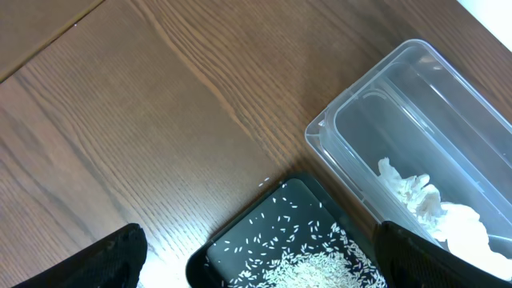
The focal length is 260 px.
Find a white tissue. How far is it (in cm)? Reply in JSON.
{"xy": [449, 219], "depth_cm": 29.7}
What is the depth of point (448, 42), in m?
0.368
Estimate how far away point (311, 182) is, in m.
0.344
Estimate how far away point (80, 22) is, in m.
0.378
